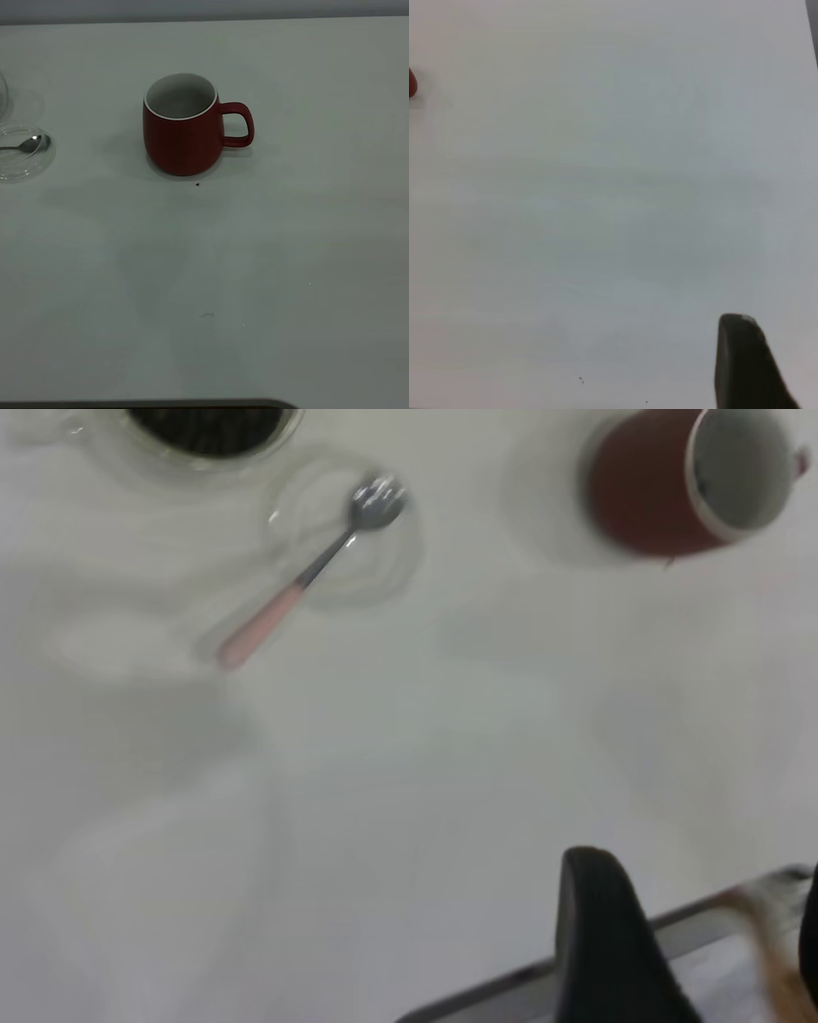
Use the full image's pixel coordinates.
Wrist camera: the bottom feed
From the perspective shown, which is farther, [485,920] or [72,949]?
[485,920]

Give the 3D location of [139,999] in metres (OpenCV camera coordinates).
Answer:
(-0.149, 0.147, 0.424)

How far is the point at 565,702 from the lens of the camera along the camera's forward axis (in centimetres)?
50.8

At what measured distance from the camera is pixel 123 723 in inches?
15.85

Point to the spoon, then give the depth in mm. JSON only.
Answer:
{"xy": [301, 588], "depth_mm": 429}

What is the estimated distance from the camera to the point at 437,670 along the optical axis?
18.45 inches

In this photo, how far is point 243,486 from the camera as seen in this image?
1.348 feet

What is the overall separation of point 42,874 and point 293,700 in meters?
0.15

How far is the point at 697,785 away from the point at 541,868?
13.6 centimetres

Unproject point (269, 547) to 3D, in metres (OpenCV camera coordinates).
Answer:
(-0.079, -0.096, 0.420)

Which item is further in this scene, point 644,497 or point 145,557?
point 644,497

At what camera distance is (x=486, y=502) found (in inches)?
18.44

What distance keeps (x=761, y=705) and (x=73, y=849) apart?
0.47m

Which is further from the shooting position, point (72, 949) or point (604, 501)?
point (604, 501)

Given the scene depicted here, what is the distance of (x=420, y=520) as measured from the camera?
0.45 m

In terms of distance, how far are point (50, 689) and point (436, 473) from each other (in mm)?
239

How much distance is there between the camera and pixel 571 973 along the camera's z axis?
0.293 feet

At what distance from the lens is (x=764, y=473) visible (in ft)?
1.47
